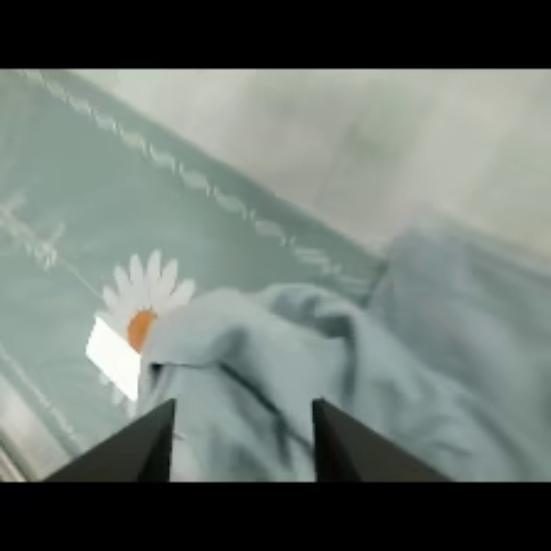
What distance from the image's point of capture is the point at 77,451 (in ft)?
1.617

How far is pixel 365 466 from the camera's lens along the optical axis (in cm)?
14.3

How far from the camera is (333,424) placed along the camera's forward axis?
0.171 m

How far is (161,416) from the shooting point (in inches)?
6.91

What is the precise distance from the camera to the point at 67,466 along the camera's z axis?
14.0 centimetres

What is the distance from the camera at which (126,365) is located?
0.457 m

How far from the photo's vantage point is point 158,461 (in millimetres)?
168

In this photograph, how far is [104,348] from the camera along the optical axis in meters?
0.473
